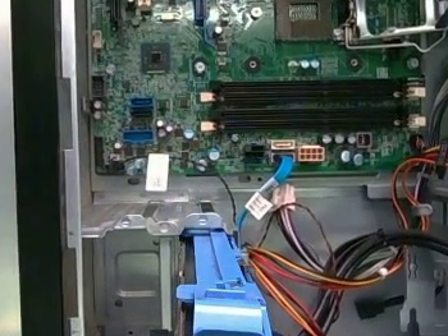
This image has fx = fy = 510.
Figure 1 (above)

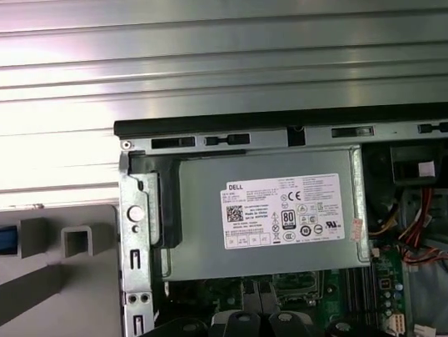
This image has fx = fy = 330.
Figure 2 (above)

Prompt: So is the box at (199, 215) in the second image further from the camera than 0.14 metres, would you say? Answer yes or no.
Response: yes

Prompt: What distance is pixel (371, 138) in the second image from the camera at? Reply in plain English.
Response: Close to 0.203 metres.

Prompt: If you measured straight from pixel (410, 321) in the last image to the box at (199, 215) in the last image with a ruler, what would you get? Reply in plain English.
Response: I'd say 0.290 metres.

